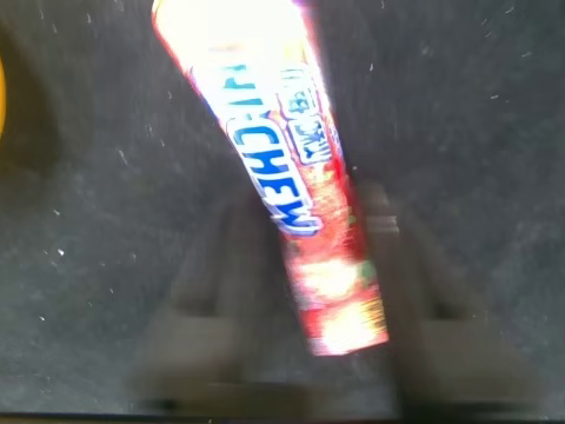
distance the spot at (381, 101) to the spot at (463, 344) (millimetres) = 62
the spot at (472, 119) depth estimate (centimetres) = 10.5
